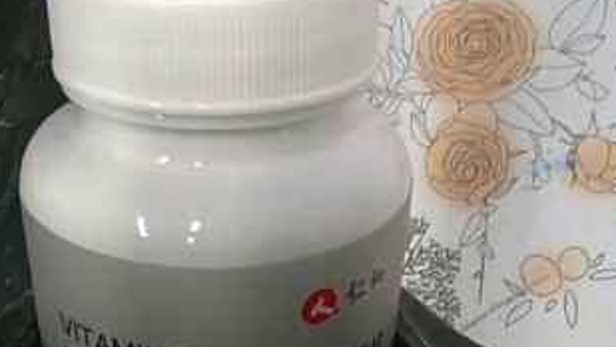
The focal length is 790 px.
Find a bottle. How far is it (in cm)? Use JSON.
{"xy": [214, 300], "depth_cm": 8.3}
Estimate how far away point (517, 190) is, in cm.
24.5
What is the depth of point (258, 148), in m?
0.082
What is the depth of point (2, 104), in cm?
32.9
